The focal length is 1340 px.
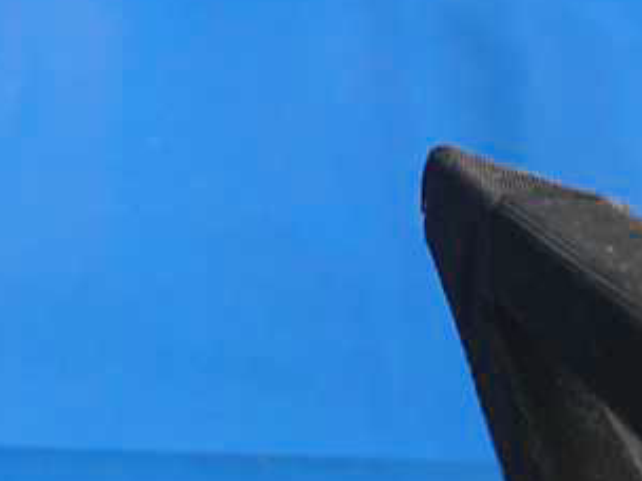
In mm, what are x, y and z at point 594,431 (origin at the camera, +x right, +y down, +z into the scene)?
(27, 19, 137)

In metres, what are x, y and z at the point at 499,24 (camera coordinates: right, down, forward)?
(0.073, -0.088, 0.554)

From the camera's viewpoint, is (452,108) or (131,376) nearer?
(131,376)

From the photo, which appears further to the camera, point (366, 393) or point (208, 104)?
point (208, 104)

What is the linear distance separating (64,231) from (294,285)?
0.083m

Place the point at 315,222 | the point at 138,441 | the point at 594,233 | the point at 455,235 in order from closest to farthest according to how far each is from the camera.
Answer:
1. the point at 594,233
2. the point at 455,235
3. the point at 138,441
4. the point at 315,222

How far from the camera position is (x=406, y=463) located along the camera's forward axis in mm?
438

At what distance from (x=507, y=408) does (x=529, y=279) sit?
18 mm

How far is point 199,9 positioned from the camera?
1.764 feet

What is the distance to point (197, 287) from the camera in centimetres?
46.5

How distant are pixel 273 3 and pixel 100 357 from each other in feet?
0.581

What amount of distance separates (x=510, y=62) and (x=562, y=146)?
0.044 metres

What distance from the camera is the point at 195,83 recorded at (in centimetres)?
51.6

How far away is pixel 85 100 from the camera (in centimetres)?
50.4

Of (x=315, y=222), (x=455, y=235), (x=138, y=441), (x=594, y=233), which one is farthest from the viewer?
(x=315, y=222)

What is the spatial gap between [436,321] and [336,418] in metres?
0.052

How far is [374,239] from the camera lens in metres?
0.486

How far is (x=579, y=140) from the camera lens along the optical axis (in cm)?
52.3

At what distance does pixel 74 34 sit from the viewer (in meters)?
0.522

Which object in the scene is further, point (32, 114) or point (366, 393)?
point (32, 114)

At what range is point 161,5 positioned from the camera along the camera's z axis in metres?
0.536

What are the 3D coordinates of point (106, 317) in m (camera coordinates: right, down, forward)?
(-0.072, 0.026, 0.453)

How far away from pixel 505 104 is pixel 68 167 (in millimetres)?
171
